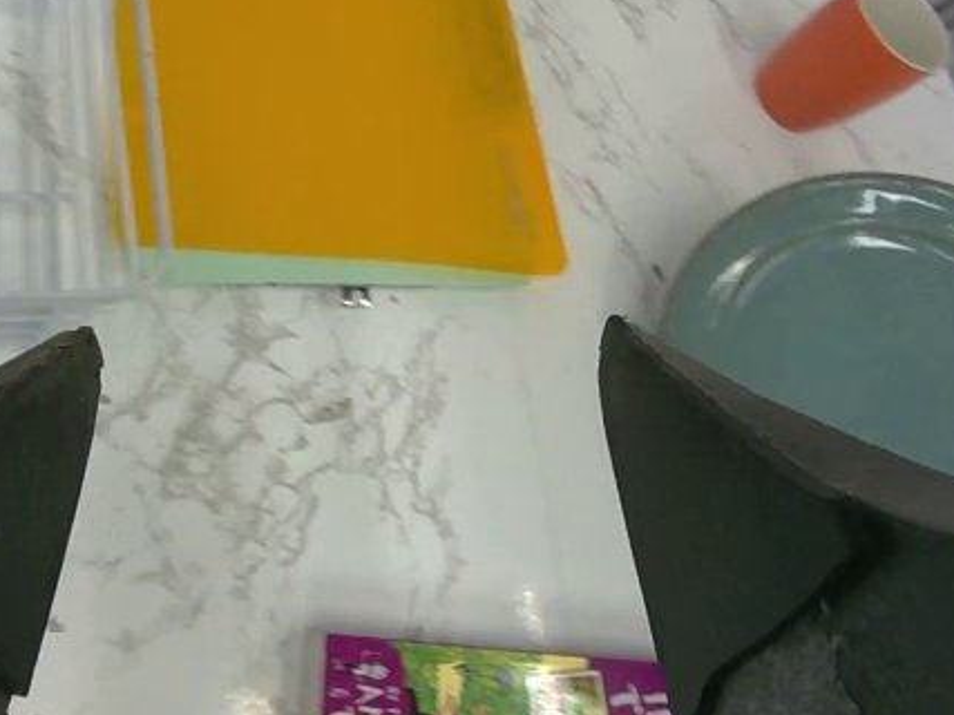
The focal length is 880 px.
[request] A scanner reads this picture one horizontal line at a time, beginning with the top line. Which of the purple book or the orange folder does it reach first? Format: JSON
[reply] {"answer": "the orange folder"}
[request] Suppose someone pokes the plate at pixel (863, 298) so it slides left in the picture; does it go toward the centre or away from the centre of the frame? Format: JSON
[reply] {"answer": "toward the centre"}
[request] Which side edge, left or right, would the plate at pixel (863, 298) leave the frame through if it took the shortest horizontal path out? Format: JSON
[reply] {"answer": "right"}
